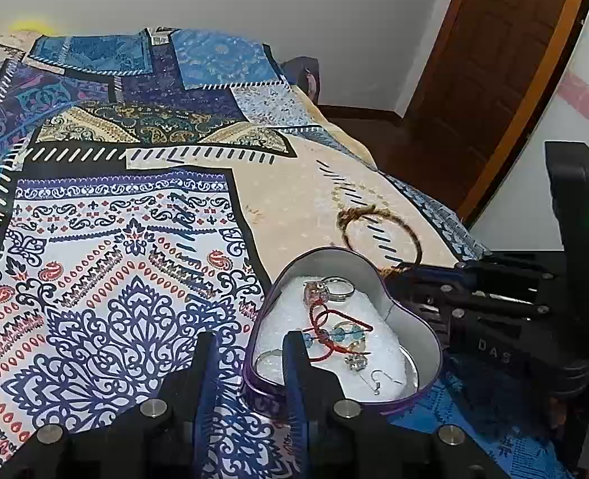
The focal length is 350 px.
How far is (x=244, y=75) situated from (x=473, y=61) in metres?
1.571

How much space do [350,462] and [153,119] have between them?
12.08 inches

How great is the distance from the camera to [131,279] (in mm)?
184

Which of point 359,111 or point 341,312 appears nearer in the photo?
point 341,312

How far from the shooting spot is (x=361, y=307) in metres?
0.188

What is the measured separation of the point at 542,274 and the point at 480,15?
6.428 feet

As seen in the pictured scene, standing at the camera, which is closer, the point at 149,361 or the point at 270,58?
the point at 149,361

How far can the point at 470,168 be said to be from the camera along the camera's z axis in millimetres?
1700

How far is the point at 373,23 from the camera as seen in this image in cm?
155.8

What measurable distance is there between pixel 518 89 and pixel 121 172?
1816 mm

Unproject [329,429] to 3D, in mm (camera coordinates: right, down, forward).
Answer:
(9, 44, 71)

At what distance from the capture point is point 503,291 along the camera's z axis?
193 mm

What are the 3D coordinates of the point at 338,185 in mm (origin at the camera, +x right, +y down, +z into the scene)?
(40, -49, 308)

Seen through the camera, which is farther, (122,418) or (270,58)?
(270,58)

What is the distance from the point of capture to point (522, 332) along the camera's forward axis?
135 mm

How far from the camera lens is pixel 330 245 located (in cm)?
25.2

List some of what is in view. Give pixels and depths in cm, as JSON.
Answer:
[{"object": "bedspread", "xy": [83, 287], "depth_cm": 16.7}, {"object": "purple heart-shaped tin", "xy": [421, 338], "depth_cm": 17.2}, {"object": "wooden door", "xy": [505, 34], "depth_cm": 130.4}]

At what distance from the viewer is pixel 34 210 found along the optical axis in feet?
0.609
